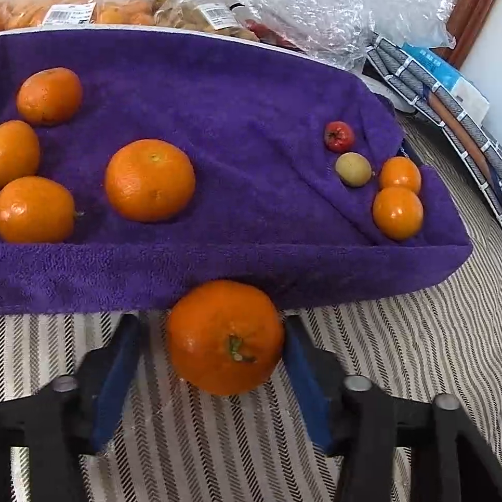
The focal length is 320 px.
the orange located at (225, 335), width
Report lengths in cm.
4.0 centimetres
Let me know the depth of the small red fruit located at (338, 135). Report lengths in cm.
21.0 centimetres
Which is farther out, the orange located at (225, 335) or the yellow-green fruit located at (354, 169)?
The yellow-green fruit
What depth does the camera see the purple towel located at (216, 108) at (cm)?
21.2 centimetres
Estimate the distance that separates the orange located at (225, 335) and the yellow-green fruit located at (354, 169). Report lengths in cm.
14.8 centimetres
